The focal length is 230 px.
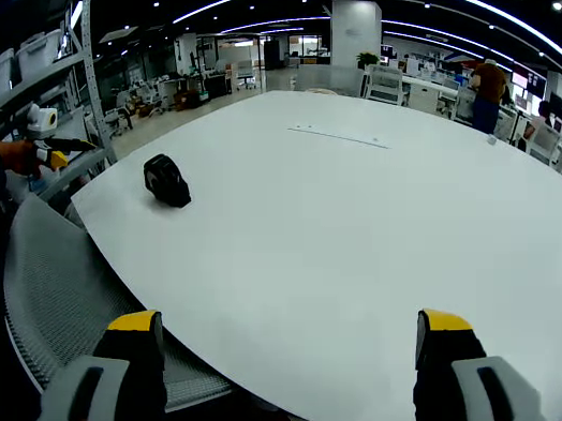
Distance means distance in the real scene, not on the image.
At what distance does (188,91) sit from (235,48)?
214.8 cm

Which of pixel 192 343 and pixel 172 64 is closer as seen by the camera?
pixel 192 343

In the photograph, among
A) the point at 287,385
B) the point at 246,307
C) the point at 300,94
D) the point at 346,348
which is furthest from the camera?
the point at 300,94

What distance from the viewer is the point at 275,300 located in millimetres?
241

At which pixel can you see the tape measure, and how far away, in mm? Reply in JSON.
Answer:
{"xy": [165, 180], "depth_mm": 358}

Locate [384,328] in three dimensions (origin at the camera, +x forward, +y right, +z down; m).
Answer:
(0.200, 0.109, 0.127)

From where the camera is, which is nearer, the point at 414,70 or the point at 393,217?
the point at 393,217

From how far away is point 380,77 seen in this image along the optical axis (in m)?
2.388

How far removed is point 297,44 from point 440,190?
651.1 centimetres

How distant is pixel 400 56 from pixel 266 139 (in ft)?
20.605

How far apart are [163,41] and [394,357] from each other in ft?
23.748

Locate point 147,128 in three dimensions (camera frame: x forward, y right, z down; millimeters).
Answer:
(3494, -2500, -1519)

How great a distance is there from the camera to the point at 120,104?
3.682 meters

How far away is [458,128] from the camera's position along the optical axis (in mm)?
728

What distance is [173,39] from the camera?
4.405 meters

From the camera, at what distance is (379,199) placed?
36.8 cm

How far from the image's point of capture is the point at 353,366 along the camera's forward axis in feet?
0.568

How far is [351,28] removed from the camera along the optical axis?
3.879 metres
